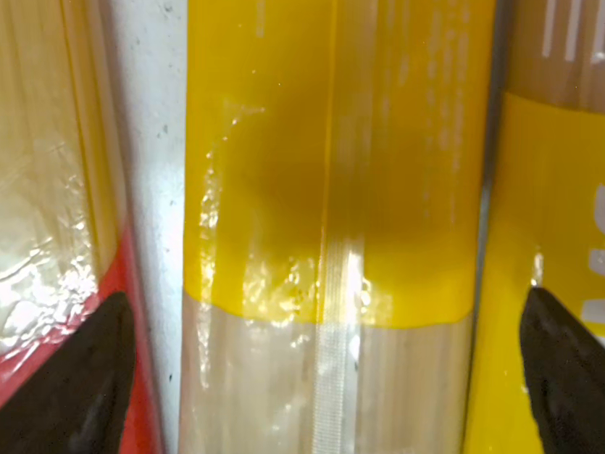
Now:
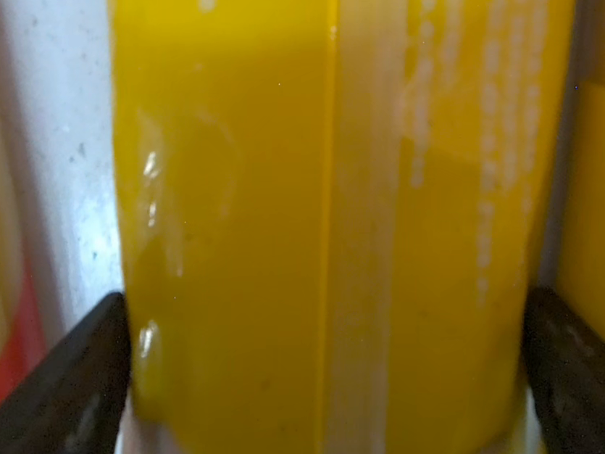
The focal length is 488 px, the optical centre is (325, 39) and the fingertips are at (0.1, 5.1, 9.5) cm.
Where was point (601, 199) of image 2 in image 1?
[509, 165]
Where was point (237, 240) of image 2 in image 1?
[272, 179]
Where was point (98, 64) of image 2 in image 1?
[179, 71]
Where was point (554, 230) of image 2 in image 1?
[487, 185]
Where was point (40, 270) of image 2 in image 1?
[135, 210]
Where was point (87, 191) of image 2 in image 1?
[167, 158]
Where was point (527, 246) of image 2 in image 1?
[456, 192]
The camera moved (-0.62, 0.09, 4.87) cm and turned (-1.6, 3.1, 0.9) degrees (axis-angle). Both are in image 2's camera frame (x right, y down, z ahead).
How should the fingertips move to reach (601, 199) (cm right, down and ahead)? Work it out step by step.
In image 1: (509, 165)
Lens distortion: small
Without the rotation = (509, 165) rotated by (1.6, -3.1, -0.9) degrees = (480, 146)
Shift in x = 480 - 601 = -121 px
Pixels from centre = 480 - 325 = 155 px
Depth = (focal length · move right - pixels from centre · move ahead) / shift = (488 · (-0.62) - 155 · 4.87) / (-121) = (-302.56 - 754.85) / (-121) = -1057.41 / (-121) = 8.7 cm
Right of the camera ≈ 5.0 cm
Down from the camera ≈ 2.7 cm
Offset = (right, down, depth) - fingertips = (5.0, 2.7, 8.7) - (0.1, 5.1, 9.5) = (4.9, -2.4, -0.8) cm
Between the fingers? no
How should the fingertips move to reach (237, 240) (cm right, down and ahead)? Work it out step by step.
In image 1: (272, 179)
Lens distortion: small
Without the rotation = (272, 179) rotated by (1.6, -3.1, -0.9) degrees = (248, 166)
Shift in y = 166 - 240 = -74 px
Pixels from centre = 166 - 39 = 127 px
Depth = (focal length · move down - pixels from centre · move ahead) / shift = (488 · 0.09 - 127 · 4.87) / (-74) = (43.92 - 618.49) / (-74) = -574.57 / (-74) = 7.8 cm
Right of the camera ≈ -1.4 cm
Down from the camera ≈ 3.0 cm
Offset = (right, down, depth) - fingertips = (-1.4, 3.0, 7.8) - (0.1, 5.1, 9.5) = (-1.5, -2.1, -1.7) cm
Between the fingers? no
